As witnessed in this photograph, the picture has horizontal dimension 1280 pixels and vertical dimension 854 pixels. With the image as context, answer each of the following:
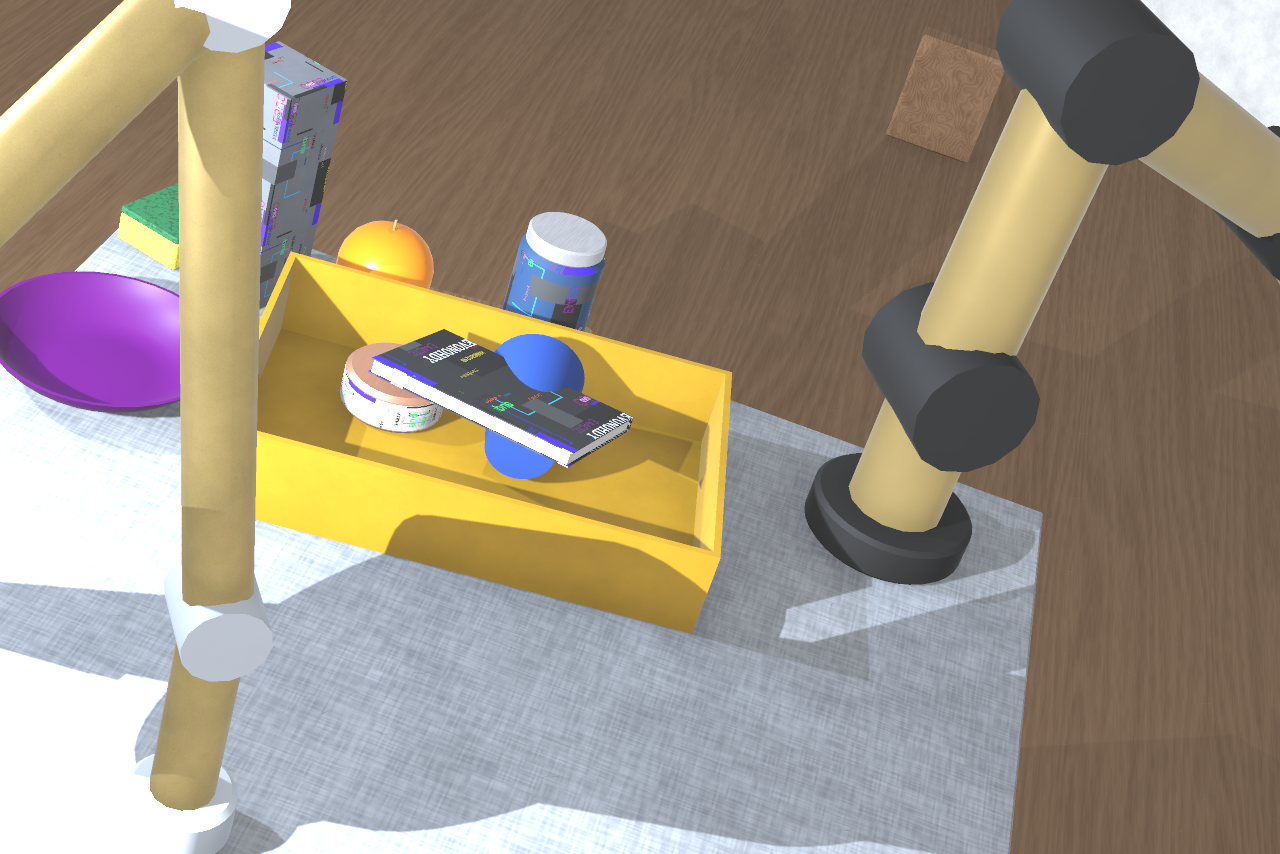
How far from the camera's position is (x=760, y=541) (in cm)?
166.0

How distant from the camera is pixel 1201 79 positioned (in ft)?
5.130

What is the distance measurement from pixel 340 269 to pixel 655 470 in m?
0.309

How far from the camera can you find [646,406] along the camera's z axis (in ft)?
5.688

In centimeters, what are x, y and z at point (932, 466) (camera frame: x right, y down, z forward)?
(23.3, 3.2, 162.7)

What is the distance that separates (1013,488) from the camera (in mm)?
3171

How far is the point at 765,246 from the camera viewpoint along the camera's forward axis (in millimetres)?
3601

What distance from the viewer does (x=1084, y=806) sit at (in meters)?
2.599

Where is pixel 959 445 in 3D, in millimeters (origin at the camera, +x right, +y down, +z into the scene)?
(250, 14, 1597)

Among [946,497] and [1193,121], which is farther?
[946,497]

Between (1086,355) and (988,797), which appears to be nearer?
(988,797)

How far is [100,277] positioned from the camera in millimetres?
1653

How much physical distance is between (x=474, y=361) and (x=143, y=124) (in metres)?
1.914

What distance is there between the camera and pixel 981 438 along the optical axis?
159.8 cm

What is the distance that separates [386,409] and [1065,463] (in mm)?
1877

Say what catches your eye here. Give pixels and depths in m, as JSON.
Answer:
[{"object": "bowl", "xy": [93, 340], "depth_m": 1.629}]

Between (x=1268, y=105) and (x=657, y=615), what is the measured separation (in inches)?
133.08
